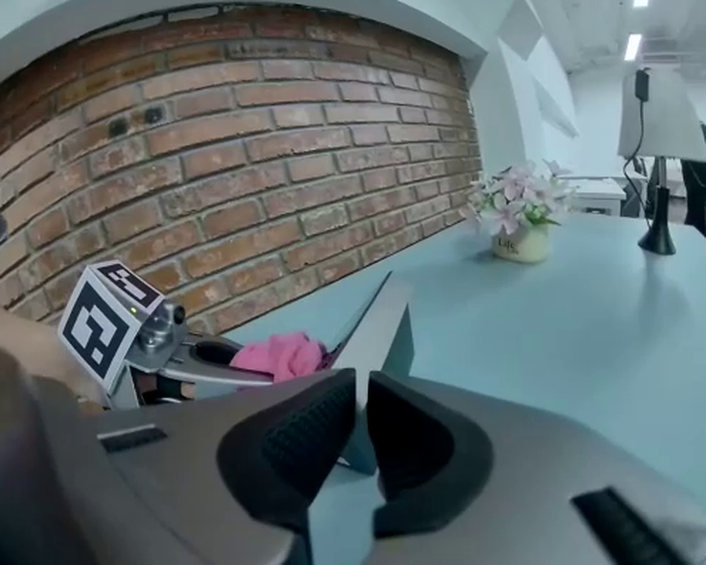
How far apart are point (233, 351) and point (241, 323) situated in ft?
0.743

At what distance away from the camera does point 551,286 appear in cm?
26.8

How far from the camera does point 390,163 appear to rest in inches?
20.30

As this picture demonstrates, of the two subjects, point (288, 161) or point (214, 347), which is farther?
point (288, 161)

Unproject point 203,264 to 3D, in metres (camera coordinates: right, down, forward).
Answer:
(-0.278, -0.028, 0.353)

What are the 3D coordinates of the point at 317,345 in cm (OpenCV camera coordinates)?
(-3.4, 6.0, 19.9)

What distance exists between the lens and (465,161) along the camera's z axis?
2.255 feet

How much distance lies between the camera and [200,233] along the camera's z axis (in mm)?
338

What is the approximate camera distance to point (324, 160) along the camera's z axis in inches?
16.78

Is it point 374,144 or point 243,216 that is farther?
point 374,144

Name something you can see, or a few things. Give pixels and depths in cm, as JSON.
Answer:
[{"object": "cloth", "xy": [278, 355], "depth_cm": 17.8}]

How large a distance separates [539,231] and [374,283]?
344 millimetres

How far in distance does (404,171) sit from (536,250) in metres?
0.396

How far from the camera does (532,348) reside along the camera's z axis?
19.6 centimetres

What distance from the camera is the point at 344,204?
0.478 meters

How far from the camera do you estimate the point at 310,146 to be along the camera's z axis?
0.402 m

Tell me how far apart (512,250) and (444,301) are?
0.632ft

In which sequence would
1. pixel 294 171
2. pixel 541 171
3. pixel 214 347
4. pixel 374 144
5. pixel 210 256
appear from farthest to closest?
pixel 541 171
pixel 374 144
pixel 294 171
pixel 210 256
pixel 214 347
